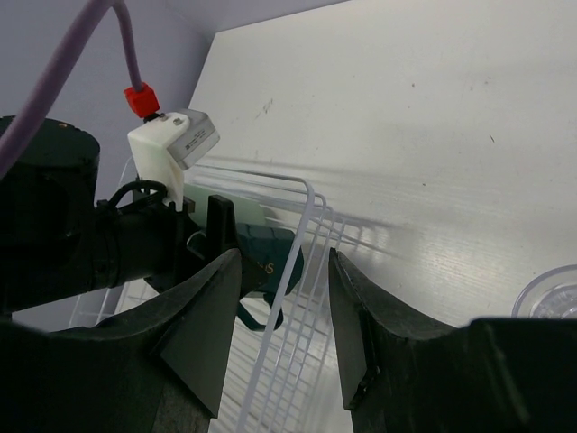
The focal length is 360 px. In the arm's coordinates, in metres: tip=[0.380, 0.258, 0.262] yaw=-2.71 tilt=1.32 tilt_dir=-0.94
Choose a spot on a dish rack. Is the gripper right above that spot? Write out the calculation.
Dish rack: pixel (275, 365)
Going straight down, the gripper lands at: (456, 310)
Offset right in the image ≈ -0.221 m
Offset up in the image ≈ -0.052 m
Image right, in the arm's axes = (cos(yaw), sin(yaw)) = (cos(-2.71), sin(-2.71)) = (-0.908, -0.418)
Image up, in the arm's axes = (-sin(yaw), cos(yaw)) = (0.418, -0.908)
Move = offset right × image right + offset up × image up = -0.221 × (-0.908, -0.418) + (-0.052) × (0.418, -0.908) = (0.179, 0.140) m
Target = tip + move = (0.380, 0.258) + (0.179, 0.140) = (0.559, 0.398) m
Length of the move = √(0.179² + 0.140²) = 0.227 m
Lined up (within 0.02 m)? 0.227 ≥ 0.02, so no
